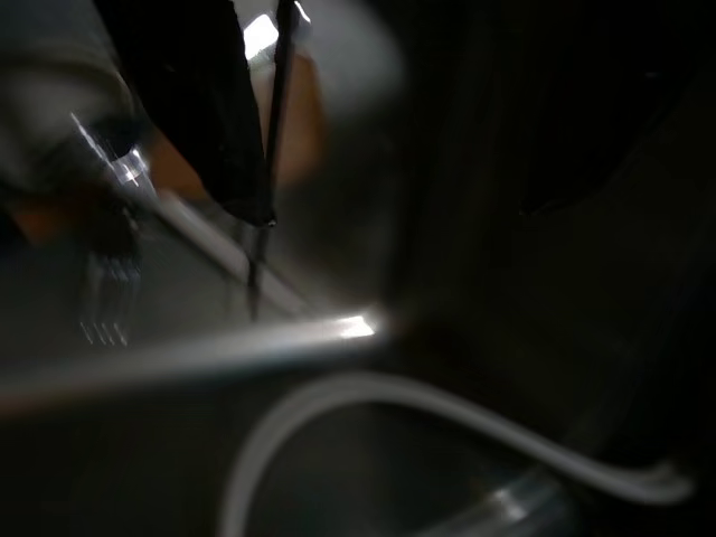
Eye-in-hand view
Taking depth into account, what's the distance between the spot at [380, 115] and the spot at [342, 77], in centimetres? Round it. 4
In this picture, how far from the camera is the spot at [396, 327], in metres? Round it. 0.39
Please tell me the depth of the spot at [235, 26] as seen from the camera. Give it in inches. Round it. 3
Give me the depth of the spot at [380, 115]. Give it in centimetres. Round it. 31
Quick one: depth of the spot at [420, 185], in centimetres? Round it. 36
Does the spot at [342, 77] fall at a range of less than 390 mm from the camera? yes
